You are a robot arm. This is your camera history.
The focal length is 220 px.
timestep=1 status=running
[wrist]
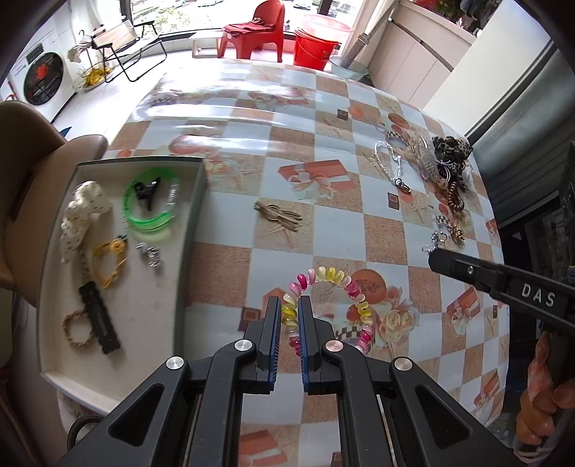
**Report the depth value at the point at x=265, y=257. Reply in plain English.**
The point at x=265, y=257 sits about 0.231 m away.

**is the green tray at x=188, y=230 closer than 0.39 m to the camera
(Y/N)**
Y.

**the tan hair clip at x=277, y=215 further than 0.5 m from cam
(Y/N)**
N.

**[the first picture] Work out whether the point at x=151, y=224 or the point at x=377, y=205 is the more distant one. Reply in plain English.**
The point at x=377, y=205 is the more distant one.

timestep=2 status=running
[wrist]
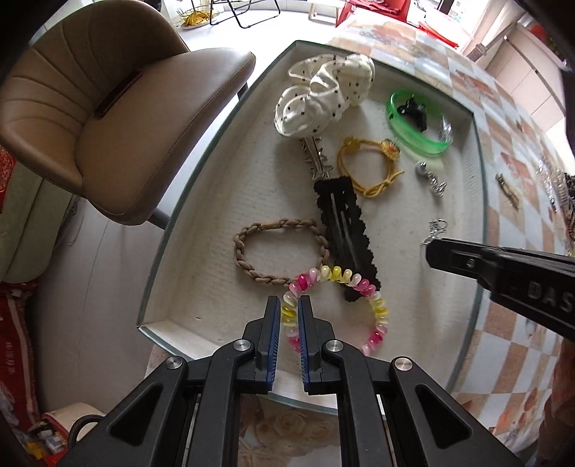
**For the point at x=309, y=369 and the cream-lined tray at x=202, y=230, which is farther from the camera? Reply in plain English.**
The cream-lined tray at x=202, y=230 is farther.

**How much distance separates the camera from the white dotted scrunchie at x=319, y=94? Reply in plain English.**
It's 0.114 m away.

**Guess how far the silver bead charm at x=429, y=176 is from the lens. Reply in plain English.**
That's 0.157 m.

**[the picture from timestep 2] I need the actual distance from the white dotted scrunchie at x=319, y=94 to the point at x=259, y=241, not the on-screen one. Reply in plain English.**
Straight line: 0.106 m.

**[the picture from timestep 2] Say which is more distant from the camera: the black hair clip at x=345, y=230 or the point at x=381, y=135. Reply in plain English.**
My answer is the point at x=381, y=135.

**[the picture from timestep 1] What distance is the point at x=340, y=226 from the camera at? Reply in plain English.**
Its depth is about 0.260 m.

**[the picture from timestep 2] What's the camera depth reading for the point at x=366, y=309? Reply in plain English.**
Its depth is about 0.139 m.

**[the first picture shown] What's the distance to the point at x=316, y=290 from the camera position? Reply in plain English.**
It's roughly 0.229 m from the lens.

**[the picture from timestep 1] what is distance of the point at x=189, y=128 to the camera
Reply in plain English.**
It's roughly 0.270 m from the lens.

